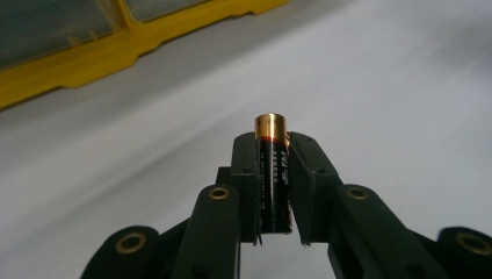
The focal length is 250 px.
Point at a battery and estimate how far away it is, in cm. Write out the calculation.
Position in the image: (270, 128)
Edge pixels: (270, 114), (276, 232)
Apparent span = sqrt((276 - 270)^2 + (232 - 114)^2) = 118 px
True span: about 4.2 cm
Distance from the camera = focal length * true span / apparent span = 250 * 4.2 / 118 = 8.9 cm
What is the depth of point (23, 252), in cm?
14.0
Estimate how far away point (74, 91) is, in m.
0.201
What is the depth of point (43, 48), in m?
0.182
